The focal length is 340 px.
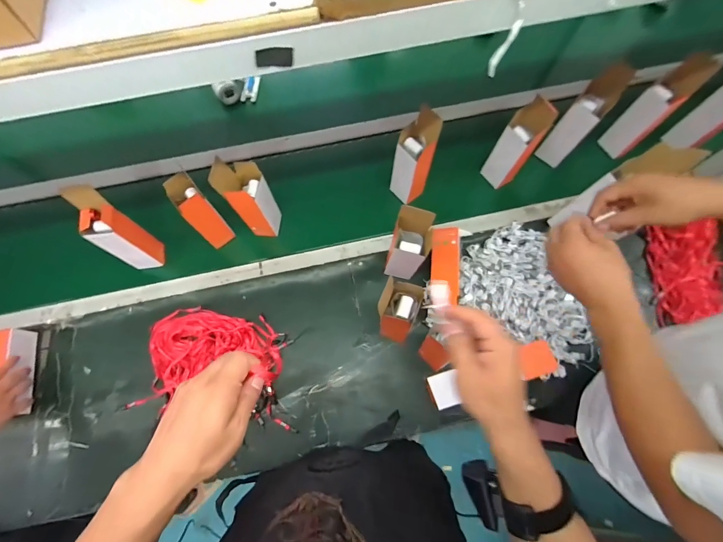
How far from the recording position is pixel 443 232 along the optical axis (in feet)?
2.472

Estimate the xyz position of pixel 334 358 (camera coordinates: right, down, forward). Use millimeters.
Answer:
(-61, 197, 752)

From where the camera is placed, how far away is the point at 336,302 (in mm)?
785

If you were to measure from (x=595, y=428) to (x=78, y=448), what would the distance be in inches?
40.51

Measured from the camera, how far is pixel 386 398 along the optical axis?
722 mm

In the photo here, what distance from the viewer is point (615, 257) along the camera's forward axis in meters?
0.421

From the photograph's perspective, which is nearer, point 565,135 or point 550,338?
point 550,338

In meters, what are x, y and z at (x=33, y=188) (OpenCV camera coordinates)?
(-0.863, -0.217, 0.867)

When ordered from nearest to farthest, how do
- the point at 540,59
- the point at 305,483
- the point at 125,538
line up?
the point at 125,538, the point at 305,483, the point at 540,59

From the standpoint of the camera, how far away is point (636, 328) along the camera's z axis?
40.4 centimetres

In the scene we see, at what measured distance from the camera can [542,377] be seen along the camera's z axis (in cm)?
70.5

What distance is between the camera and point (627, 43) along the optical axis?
1225mm

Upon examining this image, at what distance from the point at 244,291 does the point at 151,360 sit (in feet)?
0.820

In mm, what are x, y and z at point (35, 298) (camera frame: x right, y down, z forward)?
(-851, 73, 858)

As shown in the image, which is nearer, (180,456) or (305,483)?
(180,456)

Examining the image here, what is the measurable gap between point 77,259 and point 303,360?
0.664 metres

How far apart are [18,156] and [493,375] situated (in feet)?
5.261

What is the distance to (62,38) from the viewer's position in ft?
1.004

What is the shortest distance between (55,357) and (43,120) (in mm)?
820

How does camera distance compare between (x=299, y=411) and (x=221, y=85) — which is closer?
(x=299, y=411)

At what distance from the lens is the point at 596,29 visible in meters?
1.284

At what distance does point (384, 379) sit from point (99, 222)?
26.21 inches

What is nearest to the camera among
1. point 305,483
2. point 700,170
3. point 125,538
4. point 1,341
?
point 125,538
